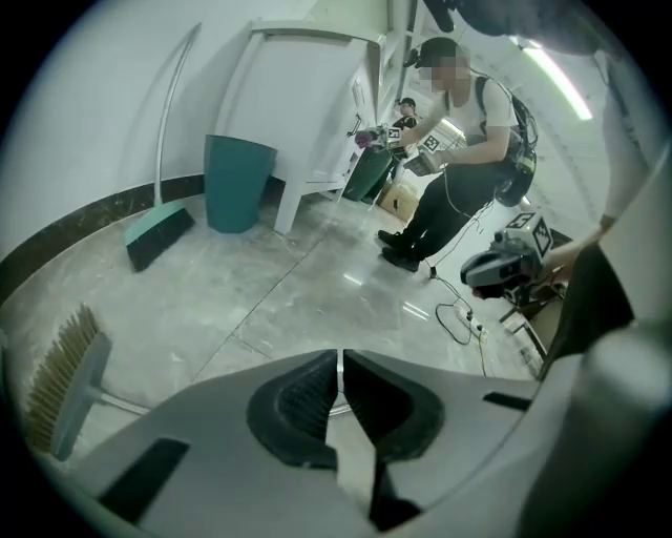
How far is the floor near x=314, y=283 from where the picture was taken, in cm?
Estimated at 47.7 centimetres.
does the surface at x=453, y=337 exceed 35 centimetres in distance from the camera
yes
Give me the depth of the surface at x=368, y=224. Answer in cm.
132.6 centimetres from the camera.
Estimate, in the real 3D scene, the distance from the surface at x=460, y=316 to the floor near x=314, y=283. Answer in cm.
About 83.6 centimetres.
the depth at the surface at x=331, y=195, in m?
Its depth is about 1.473 metres.
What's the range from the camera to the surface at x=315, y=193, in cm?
The depth is 136.8 centimetres.
